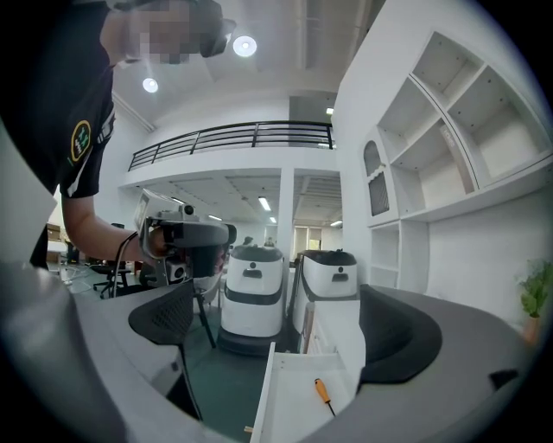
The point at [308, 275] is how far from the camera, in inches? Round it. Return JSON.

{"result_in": 47}

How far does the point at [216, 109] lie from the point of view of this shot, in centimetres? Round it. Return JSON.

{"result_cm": 282}

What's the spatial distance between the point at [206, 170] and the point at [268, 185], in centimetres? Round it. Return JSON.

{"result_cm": 147}

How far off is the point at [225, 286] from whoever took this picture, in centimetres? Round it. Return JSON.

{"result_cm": 113}

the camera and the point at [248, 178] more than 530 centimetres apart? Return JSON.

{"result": false}

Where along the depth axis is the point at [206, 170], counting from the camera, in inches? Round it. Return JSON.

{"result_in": 85}

